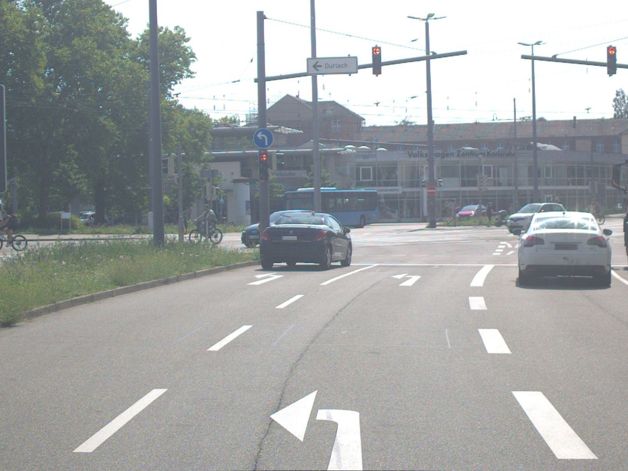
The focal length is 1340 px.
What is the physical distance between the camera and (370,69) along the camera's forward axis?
39.6 metres

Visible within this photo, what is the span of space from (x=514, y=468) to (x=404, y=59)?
32217 mm

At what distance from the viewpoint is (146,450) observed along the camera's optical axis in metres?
8.58

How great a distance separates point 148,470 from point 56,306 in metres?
11.2

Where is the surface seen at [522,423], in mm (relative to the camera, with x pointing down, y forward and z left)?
(1355, 9742, -1513)

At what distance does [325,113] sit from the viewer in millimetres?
47053

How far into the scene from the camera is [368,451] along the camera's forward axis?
8.53 metres

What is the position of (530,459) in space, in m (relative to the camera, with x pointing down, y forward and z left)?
(1.40, 8.48, -1.37)

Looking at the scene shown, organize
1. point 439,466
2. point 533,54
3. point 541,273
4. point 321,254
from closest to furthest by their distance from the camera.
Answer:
1. point 439,466
2. point 541,273
3. point 321,254
4. point 533,54

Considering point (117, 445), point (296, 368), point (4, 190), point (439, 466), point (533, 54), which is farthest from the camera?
point (533, 54)

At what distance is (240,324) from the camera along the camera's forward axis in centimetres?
1740

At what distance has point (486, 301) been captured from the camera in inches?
855

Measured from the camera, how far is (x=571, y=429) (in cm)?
949

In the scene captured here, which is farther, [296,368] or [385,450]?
[296,368]

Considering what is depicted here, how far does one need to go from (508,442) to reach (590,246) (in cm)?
1725

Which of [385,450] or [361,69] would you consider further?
[361,69]

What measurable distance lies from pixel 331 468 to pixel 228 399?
3.07m

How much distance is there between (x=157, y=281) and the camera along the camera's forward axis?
967 inches

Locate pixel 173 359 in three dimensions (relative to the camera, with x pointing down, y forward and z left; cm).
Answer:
(125, 1365, 143)

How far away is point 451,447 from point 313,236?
2339 centimetres

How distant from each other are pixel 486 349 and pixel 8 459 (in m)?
7.42

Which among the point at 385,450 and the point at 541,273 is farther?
the point at 541,273

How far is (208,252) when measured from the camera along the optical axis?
31438 mm
